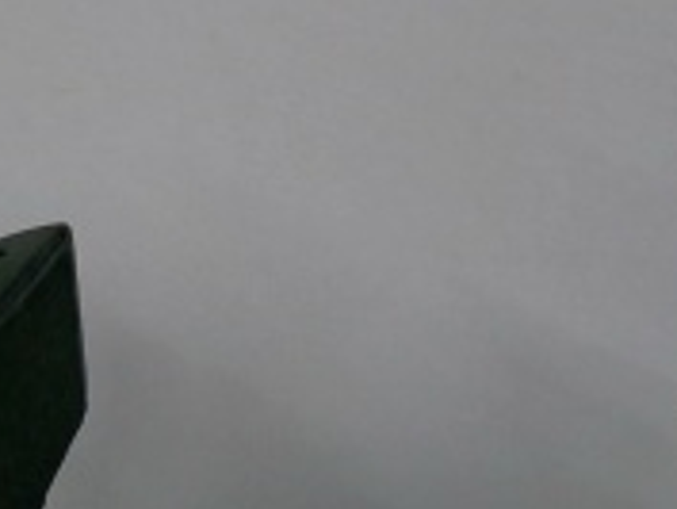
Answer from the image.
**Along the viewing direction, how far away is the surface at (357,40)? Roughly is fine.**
approximately 0.20 m

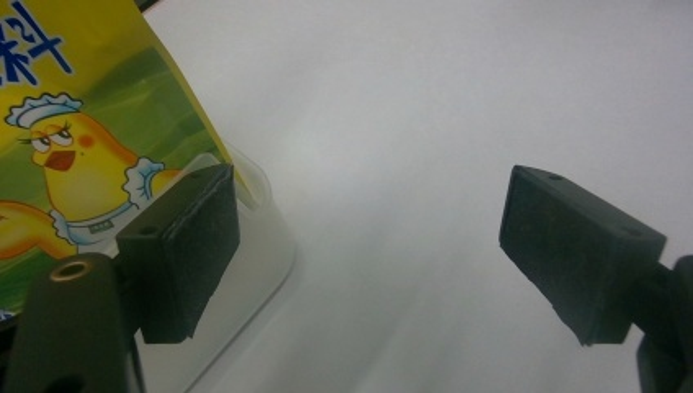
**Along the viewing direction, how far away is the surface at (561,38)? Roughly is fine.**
approximately 0.22 m

